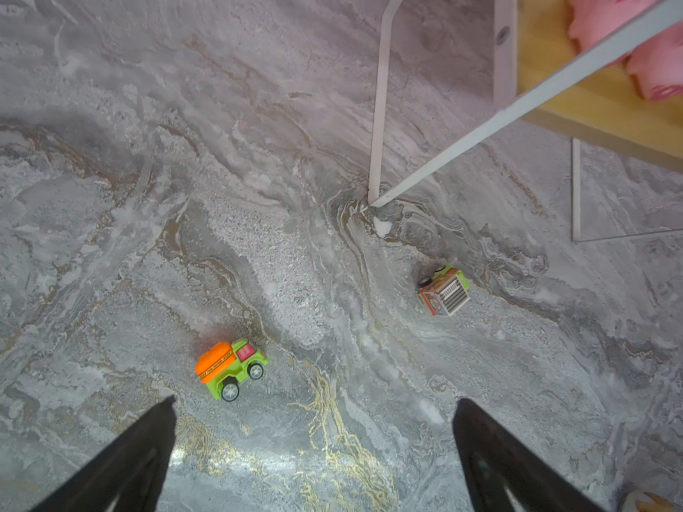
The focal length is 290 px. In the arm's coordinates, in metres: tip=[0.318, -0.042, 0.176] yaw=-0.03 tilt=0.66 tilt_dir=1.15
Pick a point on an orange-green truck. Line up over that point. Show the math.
Orange-green truck: pixel (230, 367)
Going straight down, the gripper lands at: (262, 339)
Error right in the image ≈ -0.026 m
Error up in the image ≈ -0.016 m
Image right, in the arm's axes = (cos(yaw), sin(yaw)) = (cos(-0.03), sin(-0.03)) = (1.000, -0.030)
Image up, in the arm's axes = (-sin(yaw), cos(yaw)) = (0.030, 1.000)
Move = error right · image right + error up · image up = -0.026 · (1.000, -0.030) + (-0.016) · (0.030, 1.000) = (-0.026, -0.015) m
New position = tip + move = (0.318, -0.042) + (-0.026, -0.015) = (0.292, -0.057) m
Length of the move = √((-0.026)² + (-0.015)²) = 0.030 m
Lined up already (within 0.02 m)? 0.030 ≥ 0.02, so no
